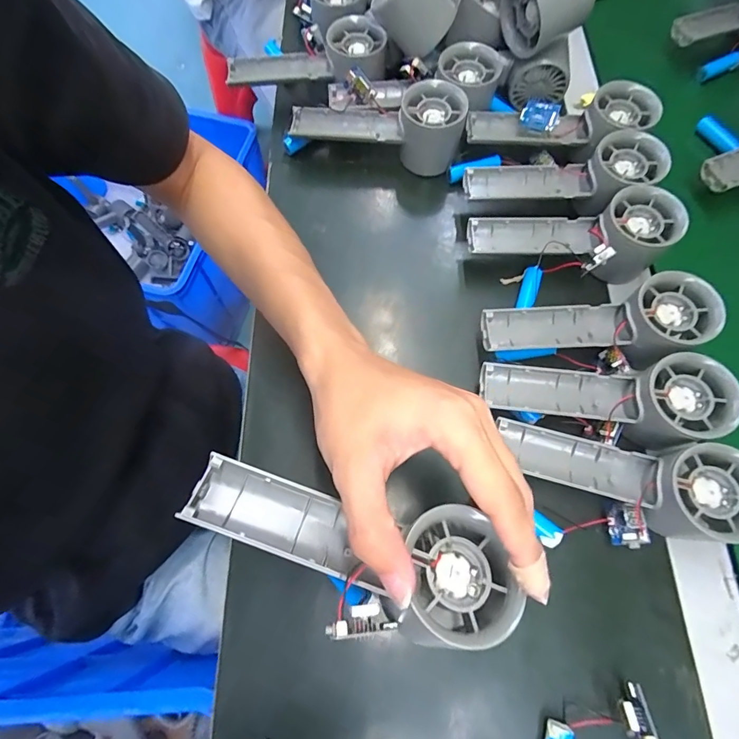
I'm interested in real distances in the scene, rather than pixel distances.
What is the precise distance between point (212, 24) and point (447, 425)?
940 mm

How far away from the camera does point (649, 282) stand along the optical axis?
11.80 inches

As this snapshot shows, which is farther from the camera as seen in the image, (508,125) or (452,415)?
(508,125)

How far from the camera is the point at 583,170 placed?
0.359m

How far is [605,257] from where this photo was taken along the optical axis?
31.1 cm

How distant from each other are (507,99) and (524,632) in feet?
1.514

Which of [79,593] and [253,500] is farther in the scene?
[79,593]

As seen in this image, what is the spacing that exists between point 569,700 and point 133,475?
36.0 centimetres

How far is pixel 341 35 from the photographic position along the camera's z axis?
39.5 centimetres

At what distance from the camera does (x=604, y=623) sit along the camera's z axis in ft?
0.906

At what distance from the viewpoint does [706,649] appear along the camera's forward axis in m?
0.267

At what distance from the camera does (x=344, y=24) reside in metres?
0.393

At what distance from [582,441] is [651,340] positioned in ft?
0.290

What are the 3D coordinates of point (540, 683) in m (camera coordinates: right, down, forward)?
(0.108, 0.198, 0.261)

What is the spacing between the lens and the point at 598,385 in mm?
303

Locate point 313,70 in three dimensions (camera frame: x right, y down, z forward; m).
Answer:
(-0.056, -0.296, 0.411)

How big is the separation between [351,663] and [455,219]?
0.368m

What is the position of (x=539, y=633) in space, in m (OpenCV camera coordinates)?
(0.111, 0.172, 0.271)

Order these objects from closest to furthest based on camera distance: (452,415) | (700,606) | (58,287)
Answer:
(452,415) < (700,606) < (58,287)

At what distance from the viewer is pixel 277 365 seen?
346 mm

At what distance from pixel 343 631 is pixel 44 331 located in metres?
0.303

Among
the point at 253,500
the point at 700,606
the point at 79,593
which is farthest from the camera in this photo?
the point at 79,593

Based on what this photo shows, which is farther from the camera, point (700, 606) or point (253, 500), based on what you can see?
point (700, 606)
